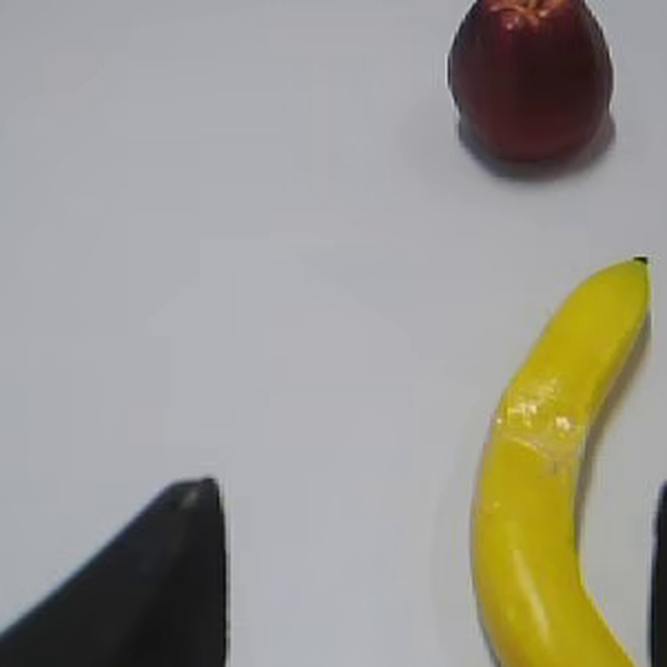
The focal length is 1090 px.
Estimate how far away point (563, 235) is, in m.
0.463
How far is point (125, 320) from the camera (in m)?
0.439
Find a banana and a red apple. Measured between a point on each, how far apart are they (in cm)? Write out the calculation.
Banana: at (557, 504), depth ~ 34.9 cm
Red apple: at (528, 69), depth ~ 45.4 cm
Difference in the image plane ~ 15.8 cm
Depth difference = 45.4 - 34.9 = 10.5 cm
Straight-line distance = sqrt(difference in the image plane**2 + depth difference**2) = sqrt(15.8**2 + 10.5**2) = 19.0 cm
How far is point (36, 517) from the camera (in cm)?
37.9
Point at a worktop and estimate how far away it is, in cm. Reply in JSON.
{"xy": [149, 213], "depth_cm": 48.1}
